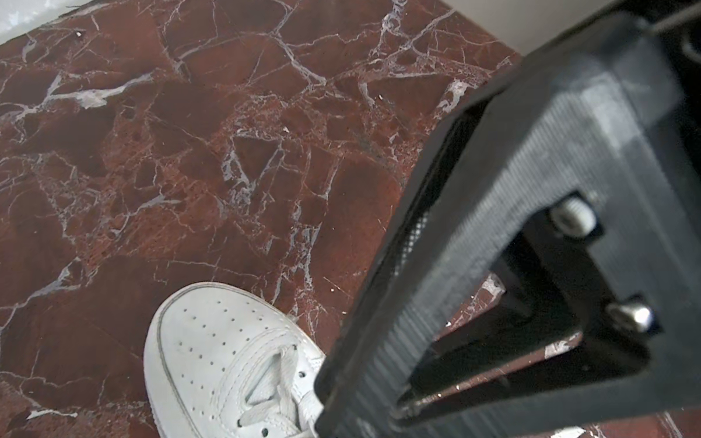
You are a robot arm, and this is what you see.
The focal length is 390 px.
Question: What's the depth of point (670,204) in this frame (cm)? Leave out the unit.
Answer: 6.5

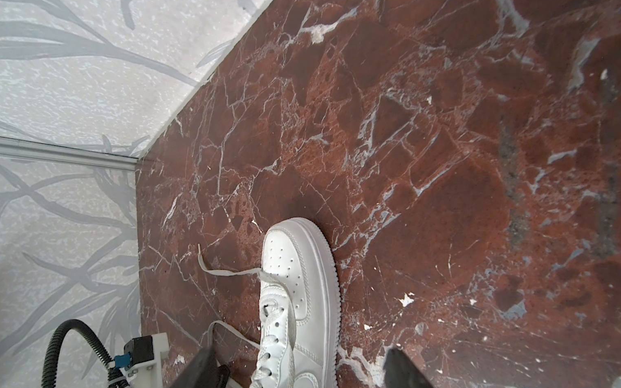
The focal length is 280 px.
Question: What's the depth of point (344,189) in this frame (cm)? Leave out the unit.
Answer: 30.1

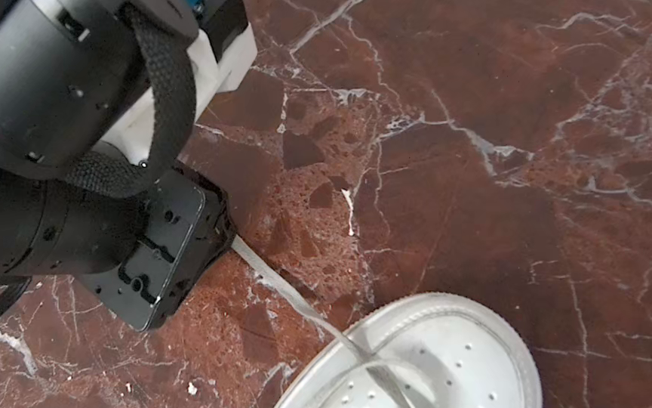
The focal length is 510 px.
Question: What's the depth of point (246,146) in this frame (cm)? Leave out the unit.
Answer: 33.4

